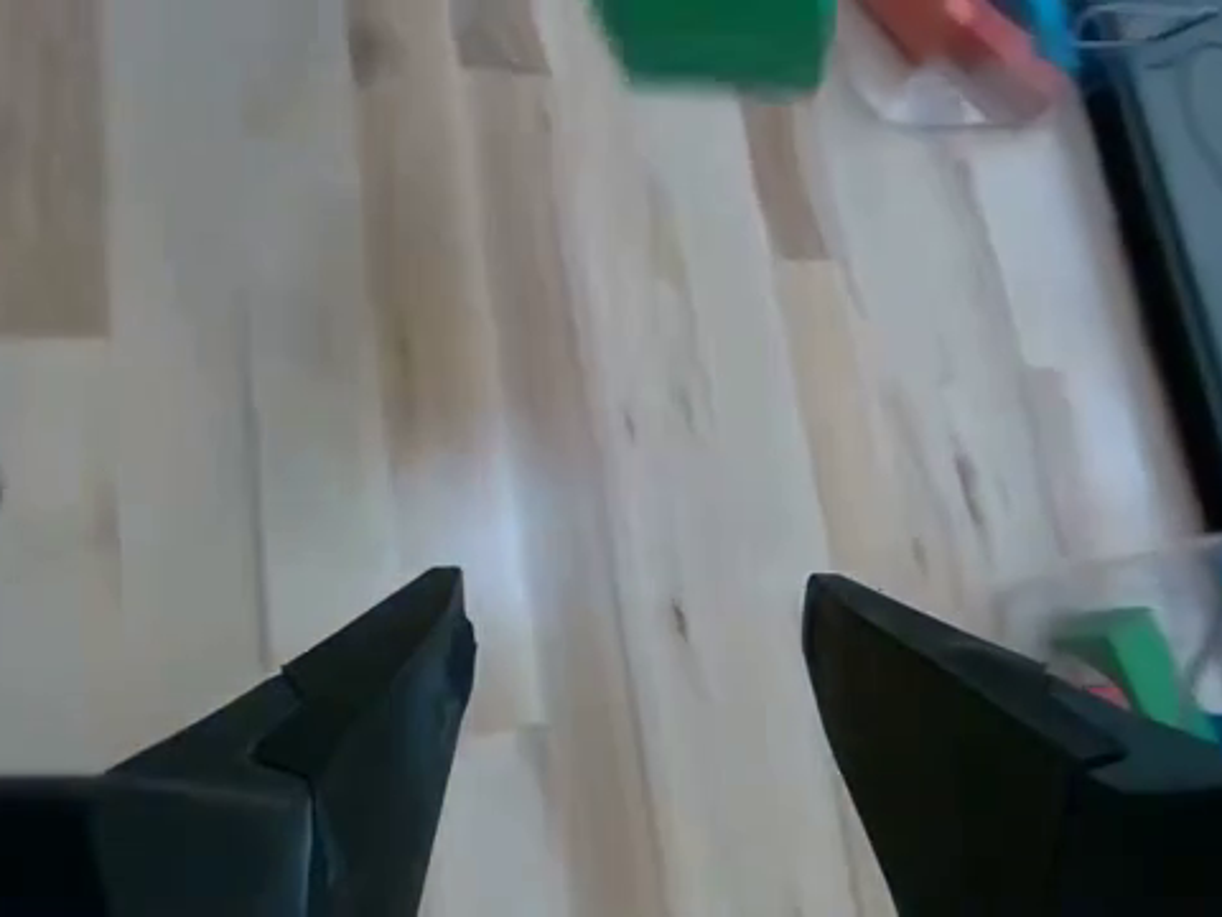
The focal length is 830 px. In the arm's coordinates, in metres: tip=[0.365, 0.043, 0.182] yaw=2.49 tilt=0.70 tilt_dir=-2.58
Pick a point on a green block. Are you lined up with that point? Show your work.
Green block: pixel (1108, 638)
Spot straight below the gripper: (446, 672)
Offset right in the image ≈ 0.270 m
Offset up in the image ≈ 0.016 m
Image right, in the arm's axes = (cos(yaw), sin(yaw)) = (cos(2.49), sin(2.49)) = (-0.795, 0.606)
Image up, in the arm's axes = (-sin(yaw), cos(yaw)) = (-0.606, -0.795)
Move = offset right * image right + offset up * image up = 0.270 * (-0.795, 0.606) + 0.016 * (-0.606, -0.795) = (-0.224, 0.151) m
Goal = tip + move = (0.365, 0.043) + (-0.224, 0.151) = (0.141, 0.194) m
Distance to move = sqrt((-0.224)^2 + 0.151^2) = 0.270 m
Lined up (within 0.02 m)? 0.270 >= 0.02, so no
